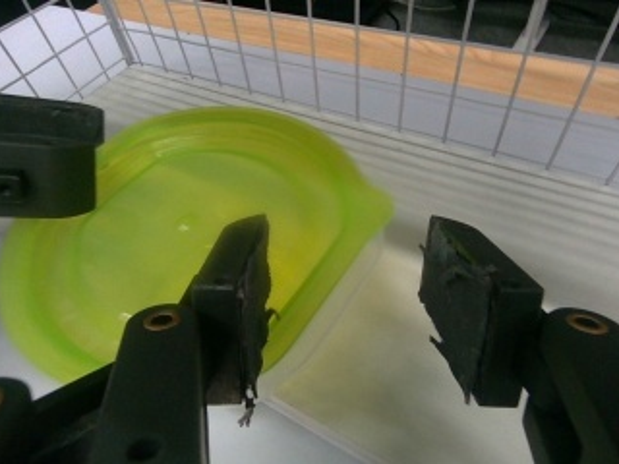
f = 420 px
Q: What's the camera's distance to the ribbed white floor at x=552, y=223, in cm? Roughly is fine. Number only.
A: 18
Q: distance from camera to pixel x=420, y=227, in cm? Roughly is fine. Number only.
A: 19
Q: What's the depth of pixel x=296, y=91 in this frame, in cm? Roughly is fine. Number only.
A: 28
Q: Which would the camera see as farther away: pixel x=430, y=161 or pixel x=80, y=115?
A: pixel x=430, y=161
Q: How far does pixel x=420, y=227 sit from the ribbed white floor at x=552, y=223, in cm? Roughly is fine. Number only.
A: 6
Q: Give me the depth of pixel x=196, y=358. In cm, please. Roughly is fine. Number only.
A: 6
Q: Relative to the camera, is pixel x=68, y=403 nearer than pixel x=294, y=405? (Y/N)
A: Y
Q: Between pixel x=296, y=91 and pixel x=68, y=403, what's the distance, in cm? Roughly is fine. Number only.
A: 25
